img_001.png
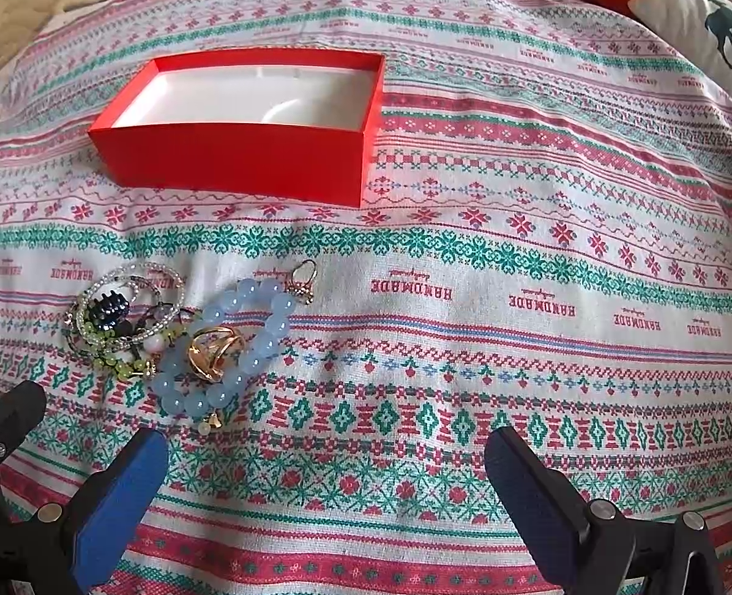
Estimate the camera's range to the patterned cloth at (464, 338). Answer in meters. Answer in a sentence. From the viewpoint of this photo, the patterned cloth at (464, 338) is 0.179 metres away.
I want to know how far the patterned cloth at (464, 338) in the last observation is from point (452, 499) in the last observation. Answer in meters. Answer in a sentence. The estimated distance from point (452, 499) in the last observation to the patterned cloth at (464, 338) in the last observation is 0.077 metres.
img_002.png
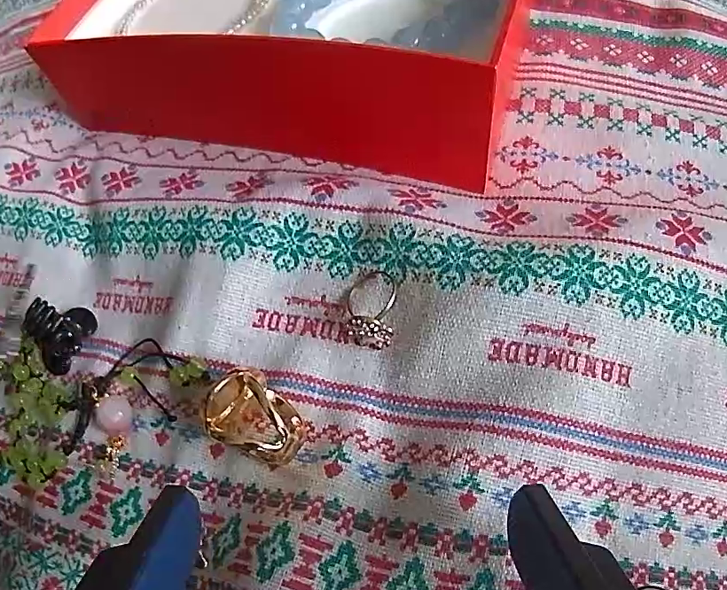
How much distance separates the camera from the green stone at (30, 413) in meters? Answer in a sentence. The camera is separated from the green stone at (30, 413) by 0.158 metres.
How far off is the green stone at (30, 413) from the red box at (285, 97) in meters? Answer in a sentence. Measured in 3D, the distance from the red box at (285, 97) to the green stone at (30, 413) is 0.135 metres.
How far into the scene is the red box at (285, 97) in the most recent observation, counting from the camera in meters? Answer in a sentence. Relative to the camera, the red box at (285, 97) in the most recent observation sits at a depth of 0.166 metres.
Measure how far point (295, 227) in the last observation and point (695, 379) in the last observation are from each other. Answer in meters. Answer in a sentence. Point (295, 227) in the last observation and point (695, 379) in the last observation are 0.129 metres apart.
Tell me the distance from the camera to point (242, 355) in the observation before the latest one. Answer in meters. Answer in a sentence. By my estimate, point (242, 355) in the observation before the latest one is 0.169 metres from the camera.
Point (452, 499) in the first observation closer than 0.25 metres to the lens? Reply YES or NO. YES
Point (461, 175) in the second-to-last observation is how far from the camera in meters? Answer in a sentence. Point (461, 175) in the second-to-last observation is at a depth of 0.232 metres.
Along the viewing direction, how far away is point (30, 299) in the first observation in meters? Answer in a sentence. The distance from the camera to point (30, 299) in the first observation is 0.176 metres.
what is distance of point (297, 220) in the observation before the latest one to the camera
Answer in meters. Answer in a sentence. By my estimate, point (297, 220) in the observation before the latest one is 0.202 metres from the camera.
